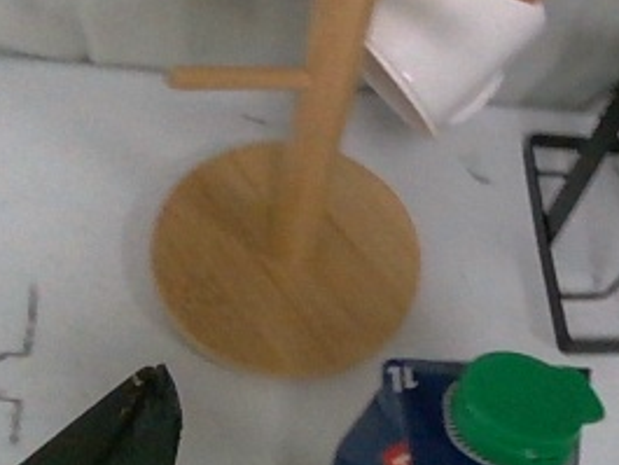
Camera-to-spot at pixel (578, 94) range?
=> about 509 mm
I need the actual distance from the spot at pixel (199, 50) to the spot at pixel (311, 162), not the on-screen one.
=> about 133 mm
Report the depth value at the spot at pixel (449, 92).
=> about 350 mm
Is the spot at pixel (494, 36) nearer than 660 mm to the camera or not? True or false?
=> true
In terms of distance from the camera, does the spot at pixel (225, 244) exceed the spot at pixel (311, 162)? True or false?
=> true
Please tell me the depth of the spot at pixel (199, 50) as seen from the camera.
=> about 475 mm
